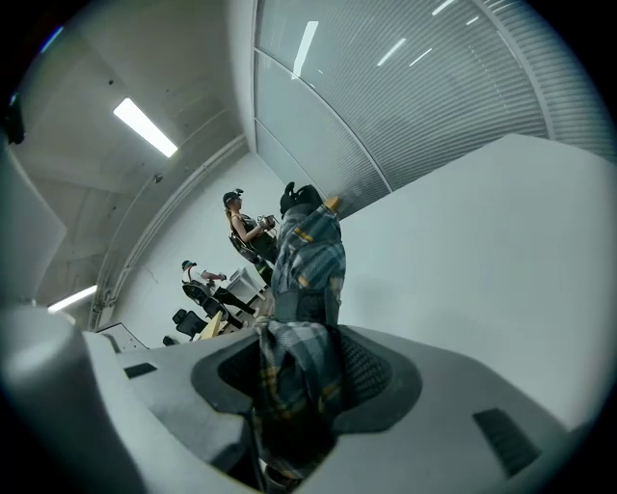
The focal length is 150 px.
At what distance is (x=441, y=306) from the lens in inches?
6.19

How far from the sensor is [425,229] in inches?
11.32

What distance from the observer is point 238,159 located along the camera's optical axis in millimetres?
2719

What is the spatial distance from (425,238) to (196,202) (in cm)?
373.4

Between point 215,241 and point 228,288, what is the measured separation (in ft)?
3.396

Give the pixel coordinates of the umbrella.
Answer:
[308,247]

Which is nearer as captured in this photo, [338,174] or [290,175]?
[338,174]

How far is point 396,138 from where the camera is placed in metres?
0.688

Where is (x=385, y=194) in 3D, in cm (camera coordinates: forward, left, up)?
(113.3, -65.7, 48.6)

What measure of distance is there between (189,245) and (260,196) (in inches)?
75.52

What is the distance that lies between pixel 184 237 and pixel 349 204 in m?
3.367

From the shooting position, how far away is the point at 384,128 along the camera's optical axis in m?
0.698

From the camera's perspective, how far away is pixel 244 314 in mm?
2999

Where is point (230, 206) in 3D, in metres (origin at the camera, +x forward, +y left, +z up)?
(1.504, 0.884, 0.495)

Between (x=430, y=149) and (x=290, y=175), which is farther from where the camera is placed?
(x=290, y=175)

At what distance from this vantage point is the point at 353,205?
5.358 ft

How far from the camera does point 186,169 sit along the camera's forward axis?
2272 millimetres

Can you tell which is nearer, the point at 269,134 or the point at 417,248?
the point at 417,248

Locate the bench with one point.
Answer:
(502, 242)
